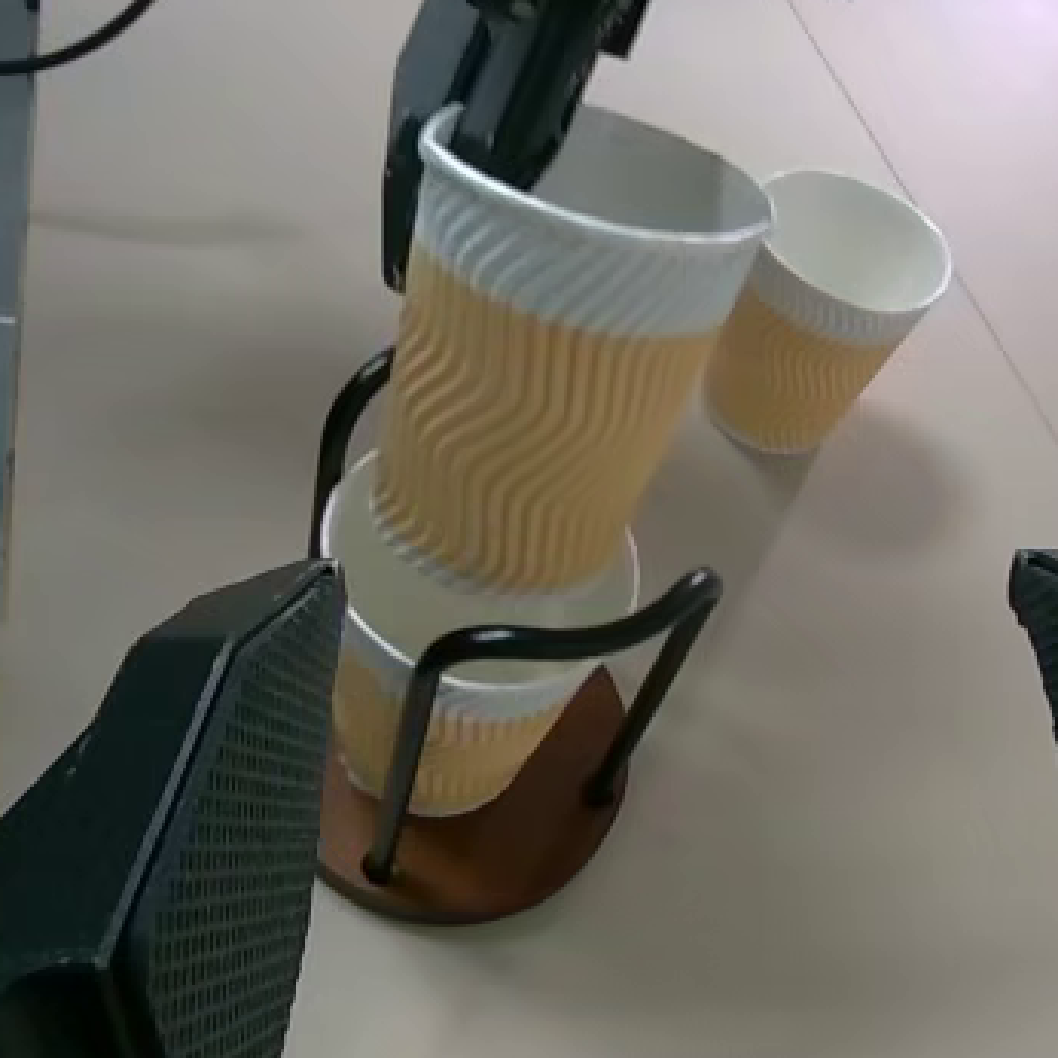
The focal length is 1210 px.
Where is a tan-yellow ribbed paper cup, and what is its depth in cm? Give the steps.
Location: (852, 266)
Endpoints: (786, 453), (874, 187)
Span in pixels = sqrt((874 - 786)^2 + (453 - 187)^2) = 280 px
Physical span ≈ 9.9 cm
Distance = focal length * physical span / span in pixels = 1210 * 9.9 / 280 = 42.8 cm
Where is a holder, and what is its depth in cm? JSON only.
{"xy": [507, 858], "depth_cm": 31.8}
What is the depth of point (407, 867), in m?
0.309
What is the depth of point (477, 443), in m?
0.227
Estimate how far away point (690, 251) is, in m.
0.198
